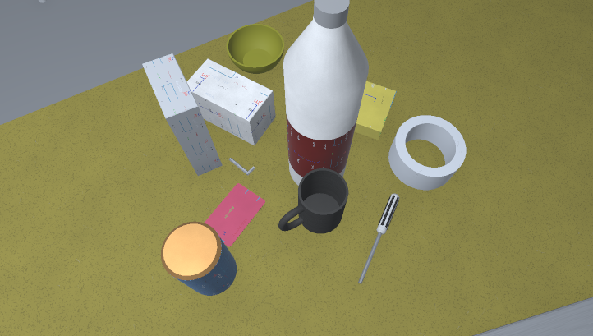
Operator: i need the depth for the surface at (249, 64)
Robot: 693 millimetres.
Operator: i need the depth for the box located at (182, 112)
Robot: 464 millimetres.
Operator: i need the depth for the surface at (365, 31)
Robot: 733 millimetres.
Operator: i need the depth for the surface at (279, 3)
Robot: 1699 millimetres.
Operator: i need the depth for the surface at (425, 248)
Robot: 546 millimetres.
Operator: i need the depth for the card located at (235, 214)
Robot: 572 millimetres.
